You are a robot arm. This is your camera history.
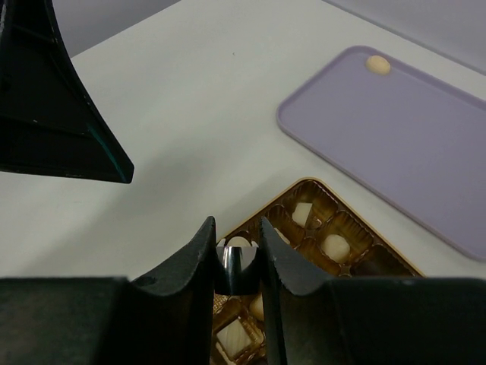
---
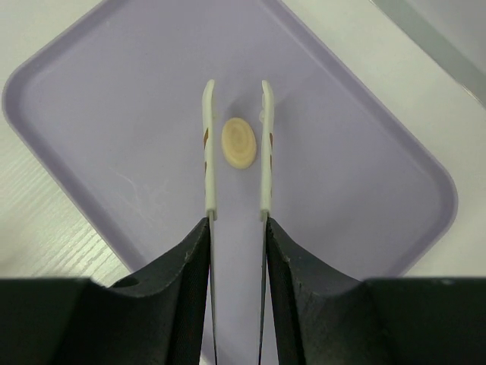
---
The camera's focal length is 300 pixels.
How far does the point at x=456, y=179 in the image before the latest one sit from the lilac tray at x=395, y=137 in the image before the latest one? The distance is about 86 millimetres.
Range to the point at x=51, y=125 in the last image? It's 232 millimetres away.
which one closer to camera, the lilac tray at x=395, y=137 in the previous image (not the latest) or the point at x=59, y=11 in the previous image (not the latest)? The lilac tray at x=395, y=137 in the previous image (not the latest), I think.
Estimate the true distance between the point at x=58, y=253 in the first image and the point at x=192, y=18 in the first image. approx 451 millimetres
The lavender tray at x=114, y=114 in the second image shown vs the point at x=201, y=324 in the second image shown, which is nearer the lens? It looks like the point at x=201, y=324 in the second image shown is nearer.
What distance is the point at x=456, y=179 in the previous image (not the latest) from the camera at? Around 351 millimetres.
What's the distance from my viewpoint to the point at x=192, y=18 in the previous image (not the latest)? The camera is 541 millimetres from the point at x=192, y=18 in the previous image (not the latest).
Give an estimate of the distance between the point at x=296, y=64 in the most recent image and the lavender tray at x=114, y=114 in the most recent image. 150 millimetres or so.
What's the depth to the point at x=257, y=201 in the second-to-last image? 348 millimetres or so.
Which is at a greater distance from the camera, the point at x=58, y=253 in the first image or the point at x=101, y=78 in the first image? That would be the point at x=101, y=78 in the first image.
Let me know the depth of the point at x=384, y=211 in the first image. The point at x=384, y=211 in the first image sits about 336 millimetres away.
